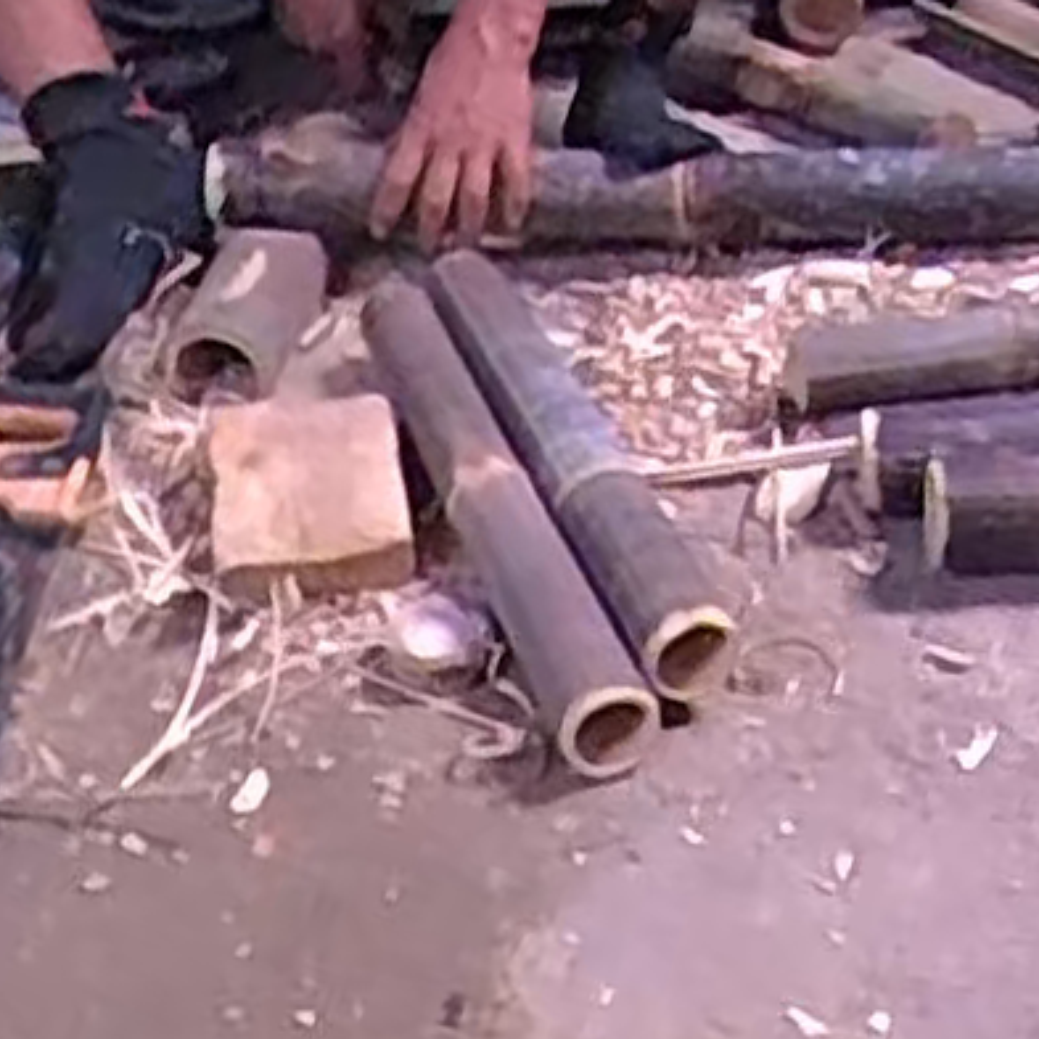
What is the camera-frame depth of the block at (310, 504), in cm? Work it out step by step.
Edges: (210, 500), (410, 500)
True size parallel to the image plane ≈ 12.8 cm
Size in the image = 410 - 210 = 200 px
Focal length ≈ 1870 px
Depth = focal length × true size / size in the image = 1870 × 12.8 / 200 = 119.7 cm
